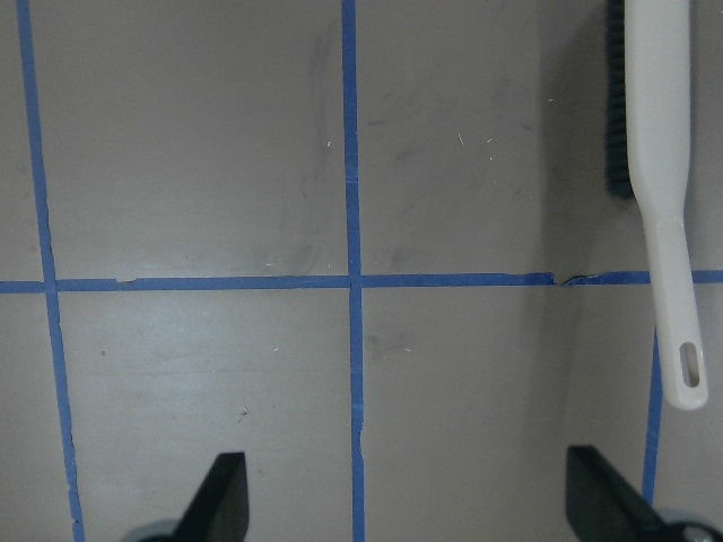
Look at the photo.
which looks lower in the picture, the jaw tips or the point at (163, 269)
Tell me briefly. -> In the picture, the jaw tips appear lower than the point at (163, 269).
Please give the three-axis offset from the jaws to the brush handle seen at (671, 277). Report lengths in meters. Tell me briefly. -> Shift 0.182 m right, 0.037 m up and 0.179 m forward.
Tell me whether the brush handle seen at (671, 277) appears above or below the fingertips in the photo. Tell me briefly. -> The brush handle seen at (671, 277) appears above the fingertips in the photo.
